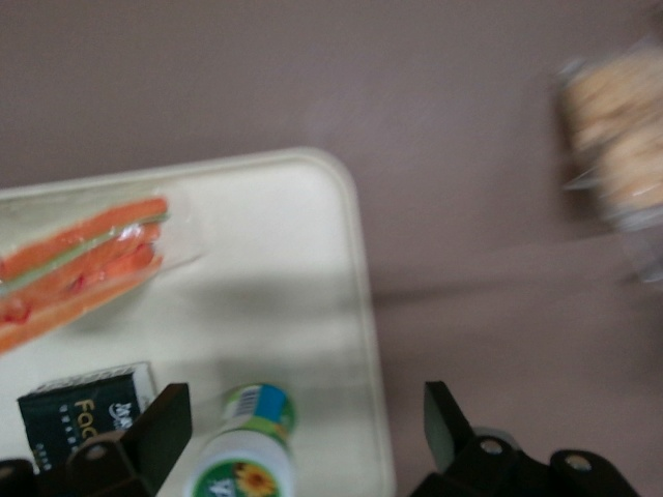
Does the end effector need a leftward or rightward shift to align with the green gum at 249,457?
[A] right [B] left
[B]

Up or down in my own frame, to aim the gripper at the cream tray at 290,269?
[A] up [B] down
[A]

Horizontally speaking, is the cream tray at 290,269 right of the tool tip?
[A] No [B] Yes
[A]

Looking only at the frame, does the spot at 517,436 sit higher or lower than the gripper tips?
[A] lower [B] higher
[A]

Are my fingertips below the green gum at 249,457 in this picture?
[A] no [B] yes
[A]

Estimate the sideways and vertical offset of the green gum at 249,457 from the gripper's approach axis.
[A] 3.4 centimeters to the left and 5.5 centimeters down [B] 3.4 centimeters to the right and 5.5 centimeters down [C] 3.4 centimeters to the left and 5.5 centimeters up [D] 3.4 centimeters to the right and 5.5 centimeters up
[A]

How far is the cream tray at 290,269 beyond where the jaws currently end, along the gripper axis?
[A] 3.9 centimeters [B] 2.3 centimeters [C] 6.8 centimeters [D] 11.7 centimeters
[D]

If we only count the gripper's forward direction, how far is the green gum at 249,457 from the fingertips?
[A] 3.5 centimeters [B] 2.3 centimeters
[A]

